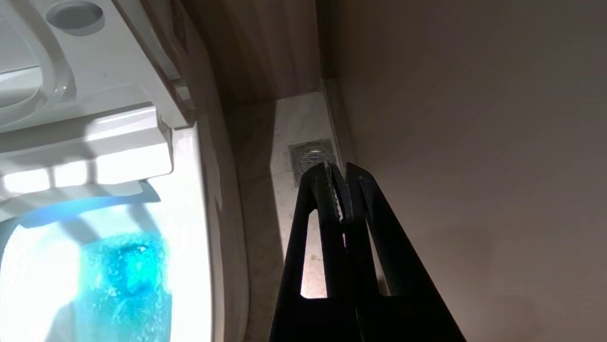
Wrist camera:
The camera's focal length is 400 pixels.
Find which of the point at (x=210, y=255) and the point at (x=249, y=137) lies farther from the camera.
A: the point at (x=249, y=137)
B: the point at (x=210, y=255)
A
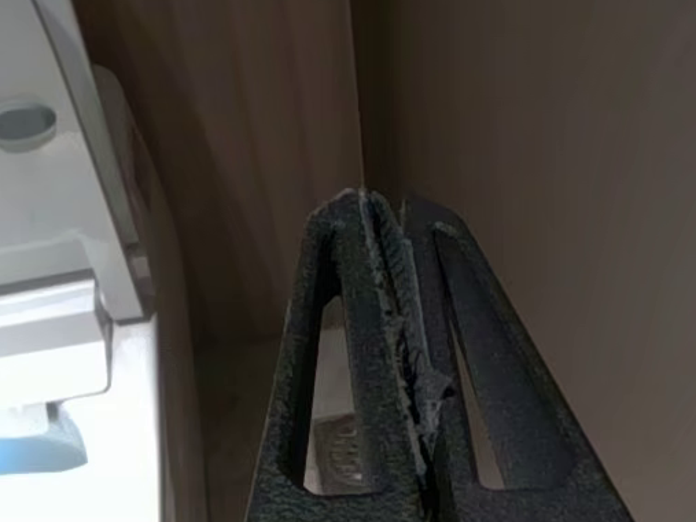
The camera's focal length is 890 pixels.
Find which of the point at (x=195, y=246) and the point at (x=402, y=40) lies farther from the camera.
A: the point at (x=195, y=246)
B: the point at (x=402, y=40)
A
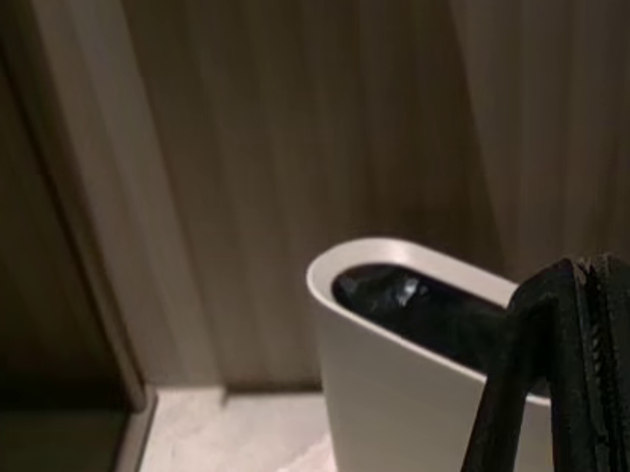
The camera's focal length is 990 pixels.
Find which of the point at (x=128, y=380) and the point at (x=416, y=117) lies farther from the camera.
A: the point at (x=416, y=117)
B: the point at (x=128, y=380)
B
